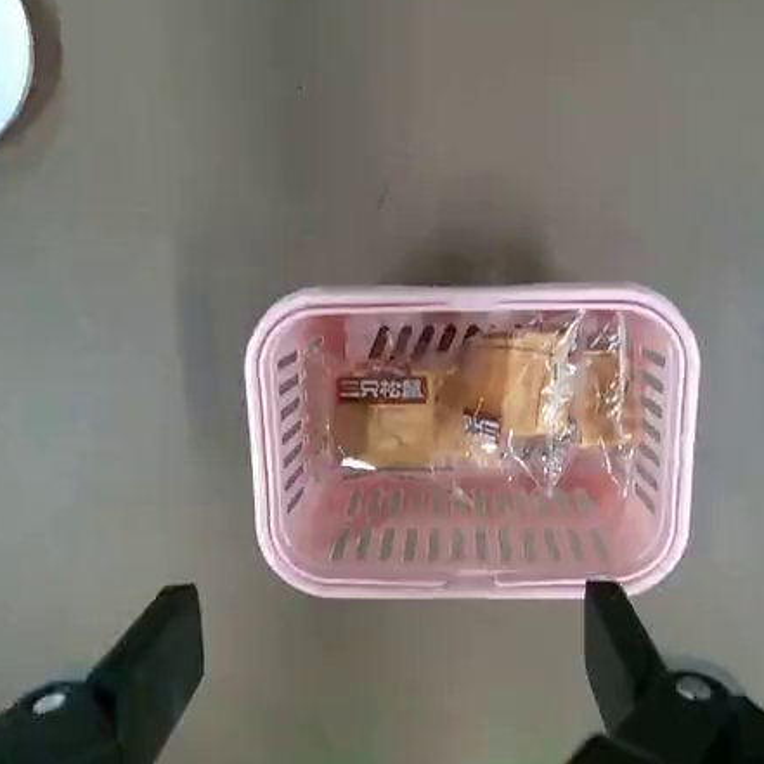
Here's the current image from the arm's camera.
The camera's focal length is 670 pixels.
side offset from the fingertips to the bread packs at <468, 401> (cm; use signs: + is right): +3.1
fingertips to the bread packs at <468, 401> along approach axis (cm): 31.8
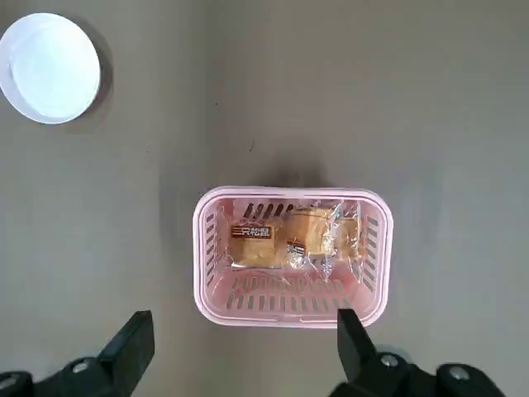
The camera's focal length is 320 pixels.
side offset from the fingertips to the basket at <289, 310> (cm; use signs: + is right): +4.4
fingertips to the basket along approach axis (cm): 31.9
